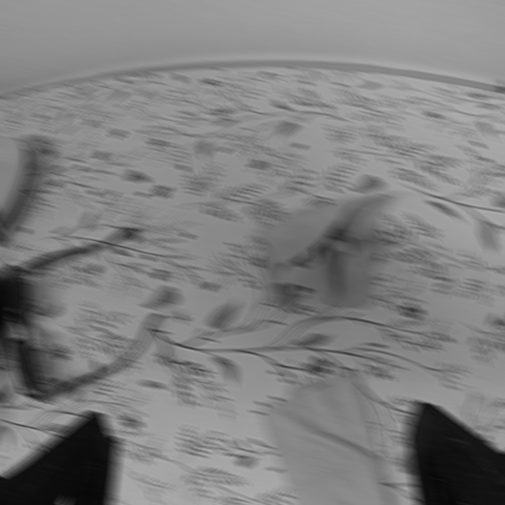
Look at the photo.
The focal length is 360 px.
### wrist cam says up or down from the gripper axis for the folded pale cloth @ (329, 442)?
The gripper should go down.

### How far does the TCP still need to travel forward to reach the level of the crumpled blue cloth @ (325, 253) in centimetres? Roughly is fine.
20cm from the fingertips.

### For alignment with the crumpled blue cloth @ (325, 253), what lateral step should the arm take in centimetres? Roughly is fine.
From here, 6cm right.

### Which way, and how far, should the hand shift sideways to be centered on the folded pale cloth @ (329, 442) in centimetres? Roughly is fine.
5cm right, approximately.

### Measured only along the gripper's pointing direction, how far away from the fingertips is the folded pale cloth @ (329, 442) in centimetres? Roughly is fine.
About 9cm along the axis.

